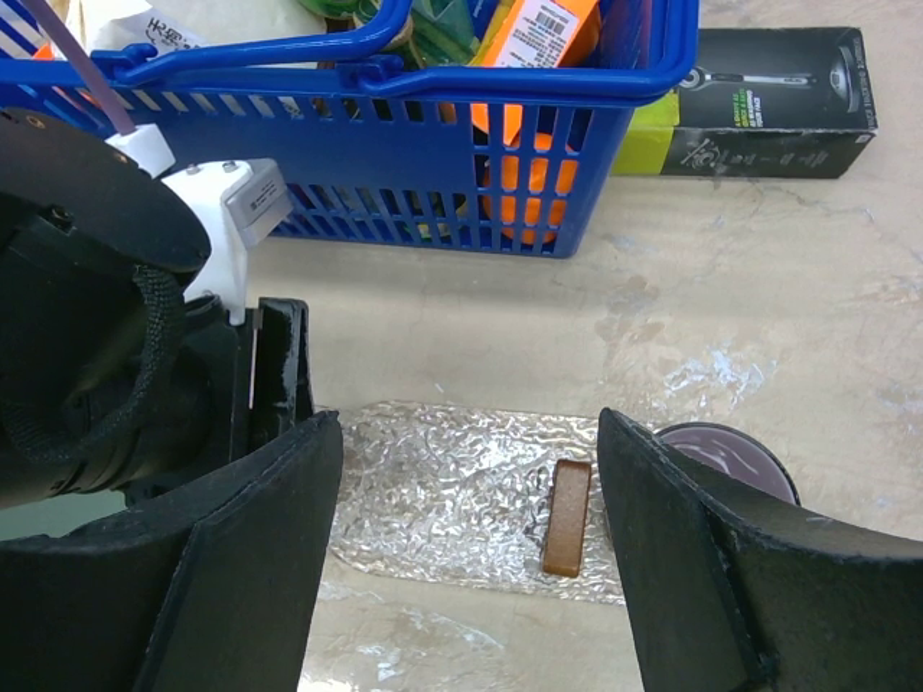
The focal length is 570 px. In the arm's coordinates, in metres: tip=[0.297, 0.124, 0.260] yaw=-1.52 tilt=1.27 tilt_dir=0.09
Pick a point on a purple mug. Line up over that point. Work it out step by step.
Purple mug: at (729, 454)
Where the gripper would land: (513, 521)
Gap right in the image ≈ 0.116 m
Gap up in the image ≈ 0.023 m
Image right, in the arm's axes = (cos(yaw), sin(yaw)) = (cos(-1.52), sin(-1.52)) = (0.051, -0.999)
Image up, in the arm's axes = (-sin(yaw), cos(yaw)) = (0.999, 0.051)
Move = gap right * image right + gap up * image up = 0.116 * (0.051, -0.999) + 0.023 * (0.999, 0.051) = (0.029, -0.115) m
New position = tip + move = (0.297, 0.124) + (0.029, -0.115) = (0.326, 0.009) m
Length of the move = sqrt(0.029^2 + (-0.115)^2) = 0.119 m
Lined up before the move (within 0.02 m)? 0.119 >= 0.02, so no
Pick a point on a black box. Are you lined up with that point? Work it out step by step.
Black box: at (750, 105)
Where the gripper would land: (513, 521)
Gap right in the image ≈ 0.180 m
Gap up in the image ≈ 0.277 m
Image right, in the arm's axes = (cos(yaw), sin(yaw)) = (cos(-1.52), sin(-1.52)) = (0.051, -0.999)
Image up, in the arm's axes = (-sin(yaw), cos(yaw)) = (0.999, 0.051)
Move = gap right * image right + gap up * image up = 0.180 * (0.051, -0.999) + 0.277 * (0.999, 0.051) = (0.286, -0.166) m
New position = tip + move = (0.297, 0.124) + (0.286, -0.166) = (0.583, -0.042) m
Length of the move = sqrt(0.286^2 + (-0.166)^2) = 0.331 m
Lined up (within 0.02 m)? 0.331 >= 0.02, so no
